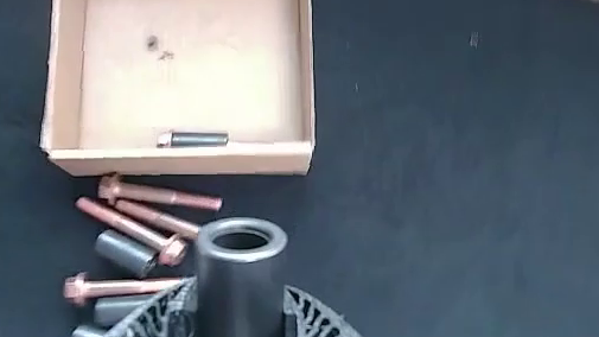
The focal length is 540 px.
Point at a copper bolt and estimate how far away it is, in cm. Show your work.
Location: (114, 189)
Opposite edges: (99, 188), (210, 195)
Apparent size = sqrt((210 - 99)^2 + (195 - 188)^2) = 111 px
Actual size ≈ 7.0 cm
Depth = focal length * actual size / apparent size = 540 * 7.0 / 111 = 34.1 cm
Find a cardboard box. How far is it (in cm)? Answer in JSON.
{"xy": [182, 32], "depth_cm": 38.0}
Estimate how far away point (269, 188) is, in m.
0.35
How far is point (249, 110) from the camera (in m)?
0.36
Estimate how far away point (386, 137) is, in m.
0.36
